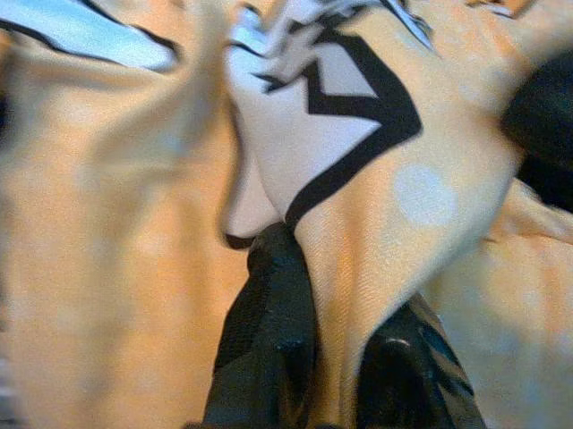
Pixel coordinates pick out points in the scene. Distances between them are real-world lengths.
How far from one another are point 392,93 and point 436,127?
0.014m

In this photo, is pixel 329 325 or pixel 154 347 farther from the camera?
pixel 154 347

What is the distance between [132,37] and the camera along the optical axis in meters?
0.203

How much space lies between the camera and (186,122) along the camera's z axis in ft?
0.603

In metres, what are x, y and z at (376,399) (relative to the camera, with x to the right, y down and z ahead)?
(0.015, 0.031, 0.060)

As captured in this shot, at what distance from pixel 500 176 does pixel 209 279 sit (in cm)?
12.3

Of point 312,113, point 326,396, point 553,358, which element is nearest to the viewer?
point 326,396

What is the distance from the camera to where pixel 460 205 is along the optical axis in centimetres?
6.7

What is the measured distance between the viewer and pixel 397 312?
0.202 feet

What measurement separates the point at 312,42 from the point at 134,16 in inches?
6.13

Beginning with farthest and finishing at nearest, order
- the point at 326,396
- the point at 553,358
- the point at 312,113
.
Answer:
the point at 553,358 → the point at 312,113 → the point at 326,396

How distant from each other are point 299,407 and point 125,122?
152 millimetres

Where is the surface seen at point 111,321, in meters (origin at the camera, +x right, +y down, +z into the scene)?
(-0.074, 0.045, 0.152)

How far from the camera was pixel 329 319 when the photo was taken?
0.065m

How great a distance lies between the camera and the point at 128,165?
0.534 feet

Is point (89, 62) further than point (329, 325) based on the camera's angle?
Yes

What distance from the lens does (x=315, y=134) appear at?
8.6 cm

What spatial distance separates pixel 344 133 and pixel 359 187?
0.016 meters

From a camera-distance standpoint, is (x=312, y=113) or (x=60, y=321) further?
(x=60, y=321)

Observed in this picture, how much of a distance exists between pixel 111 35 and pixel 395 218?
8.05 inches

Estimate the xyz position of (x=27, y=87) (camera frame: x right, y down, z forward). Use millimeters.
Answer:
(-116, -57, 160)

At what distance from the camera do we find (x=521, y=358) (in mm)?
170

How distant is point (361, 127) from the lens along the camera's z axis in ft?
0.258
